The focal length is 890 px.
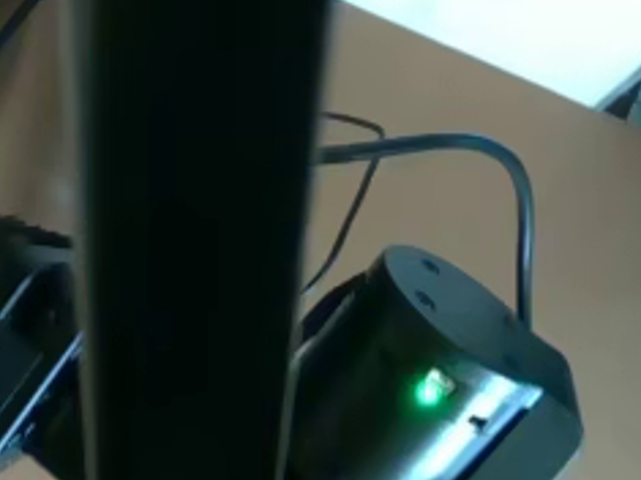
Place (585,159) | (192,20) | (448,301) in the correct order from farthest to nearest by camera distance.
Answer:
(585,159)
(448,301)
(192,20)

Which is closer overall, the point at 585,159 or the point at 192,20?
the point at 192,20

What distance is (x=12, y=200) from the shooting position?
0.444 metres

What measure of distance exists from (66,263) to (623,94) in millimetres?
906

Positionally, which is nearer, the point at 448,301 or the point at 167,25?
the point at 167,25

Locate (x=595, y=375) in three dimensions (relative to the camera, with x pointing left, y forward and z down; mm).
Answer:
(-284, 998, 140)

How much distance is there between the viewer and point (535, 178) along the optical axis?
103.2cm

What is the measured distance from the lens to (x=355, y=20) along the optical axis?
1.075 meters

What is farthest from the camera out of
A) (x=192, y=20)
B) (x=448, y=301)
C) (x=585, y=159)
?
(x=585, y=159)

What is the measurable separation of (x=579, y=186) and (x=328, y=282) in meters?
0.297

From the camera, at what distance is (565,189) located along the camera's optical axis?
1.031 m

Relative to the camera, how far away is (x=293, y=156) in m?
0.045

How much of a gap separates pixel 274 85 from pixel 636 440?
3.348ft

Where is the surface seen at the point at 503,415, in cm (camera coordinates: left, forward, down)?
(-4.6, 24.4, 4.5)

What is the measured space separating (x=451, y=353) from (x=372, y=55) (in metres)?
0.866

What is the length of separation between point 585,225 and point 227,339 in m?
1.015

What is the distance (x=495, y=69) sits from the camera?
3.480 ft

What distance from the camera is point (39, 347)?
24.2cm

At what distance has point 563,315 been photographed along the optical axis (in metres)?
1.008

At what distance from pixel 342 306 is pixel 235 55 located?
21.5 centimetres

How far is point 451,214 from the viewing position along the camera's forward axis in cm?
101.7

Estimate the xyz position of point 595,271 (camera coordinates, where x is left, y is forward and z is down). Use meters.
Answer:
(-0.291, 1.014, 0.032)

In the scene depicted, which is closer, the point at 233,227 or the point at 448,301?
the point at 233,227
